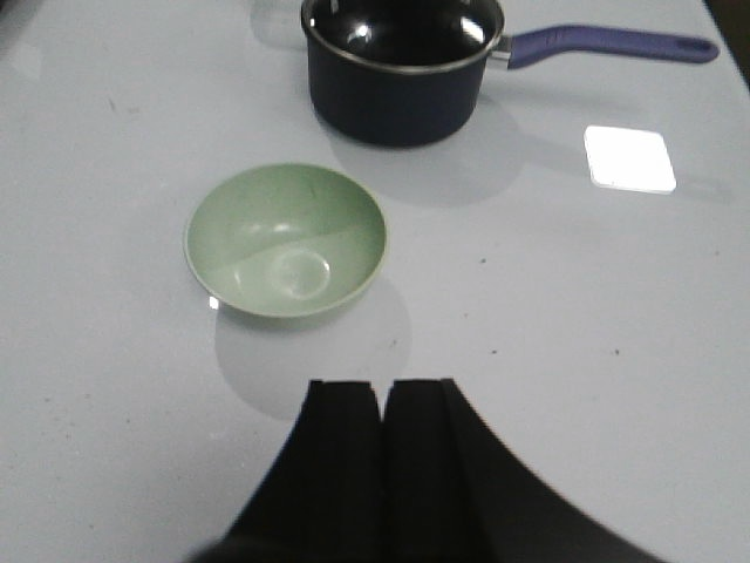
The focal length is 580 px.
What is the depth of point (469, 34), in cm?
49.6
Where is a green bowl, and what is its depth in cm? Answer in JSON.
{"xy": [285, 243], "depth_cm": 45.7}
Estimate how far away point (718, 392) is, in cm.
40.4
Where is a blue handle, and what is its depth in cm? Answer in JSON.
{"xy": [534, 46], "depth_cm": 49.6}
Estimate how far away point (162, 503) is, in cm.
33.7
